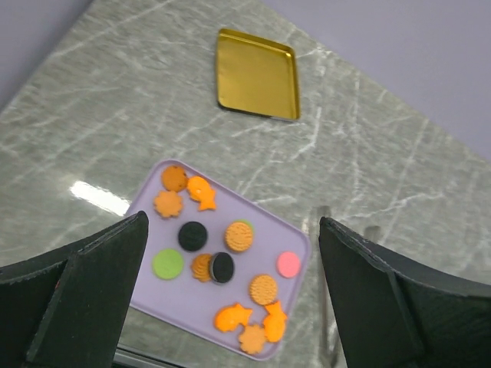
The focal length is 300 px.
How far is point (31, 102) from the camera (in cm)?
43.0
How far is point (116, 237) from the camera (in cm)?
11.5
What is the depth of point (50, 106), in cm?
43.9
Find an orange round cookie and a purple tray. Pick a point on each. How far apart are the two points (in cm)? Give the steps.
Orange round cookie: at (239, 233), depth ≈ 48.4 cm
Purple tray: at (185, 302), depth ≈ 44.2 cm
Offset in the image plane ≈ 12.5 cm
Depth offset = 48.4 − 44.2 = 4.2 cm
Distance = √(offset in the image plane² + depth offset²) = √(12.5² + 4.2²) = 13.2 cm
